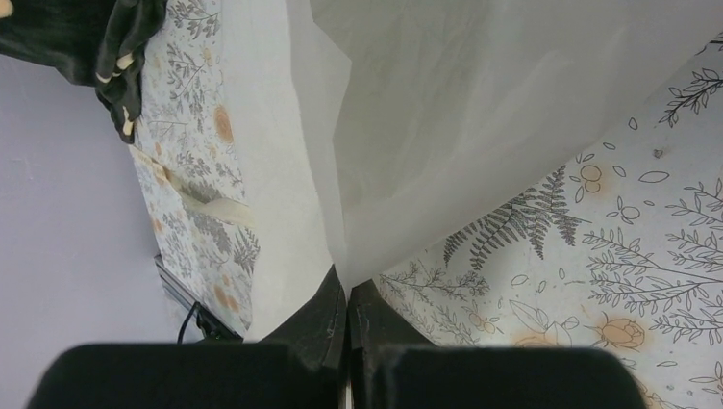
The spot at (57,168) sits 69 centimetres from the camera.
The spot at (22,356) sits 72 centimetres from the camera.
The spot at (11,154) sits 64 centimetres from the camera.
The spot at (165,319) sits 91 centimetres from the camera.
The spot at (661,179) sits 18 centimetres from the camera.
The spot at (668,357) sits 20 centimetres from the camera.
